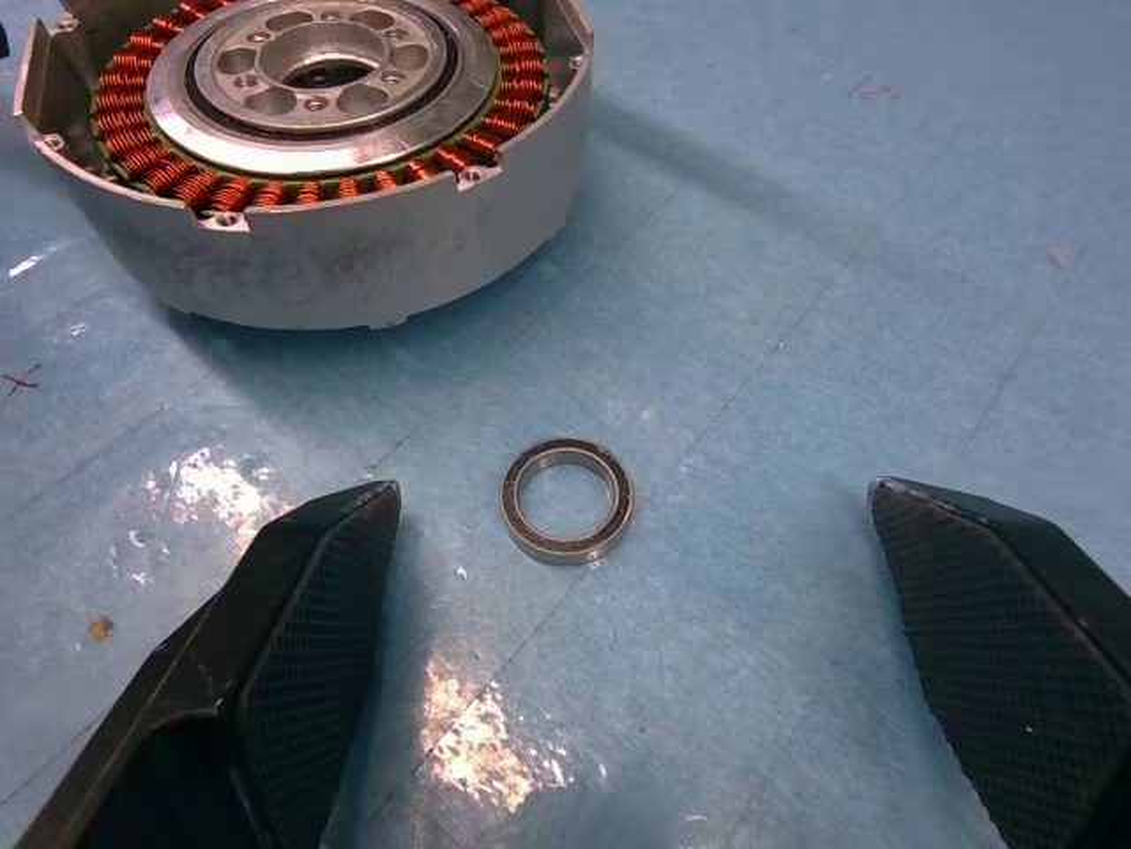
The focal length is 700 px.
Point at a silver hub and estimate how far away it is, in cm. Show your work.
Pixel: (273, 87)
Edge pixels: (147, 89), (490, 89)
Apparent span = 490 - 147 = 343 px
Physical span ≈ 6.1 cm
Distance from the camera = focal length · physical span / apparent span = 700 · 6.1 / 343 = 12.4 cm
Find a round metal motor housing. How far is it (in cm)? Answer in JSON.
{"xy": [371, 260], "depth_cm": 11.0}
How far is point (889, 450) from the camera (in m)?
0.118
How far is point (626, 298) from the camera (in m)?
0.136
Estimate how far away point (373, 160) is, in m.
0.115
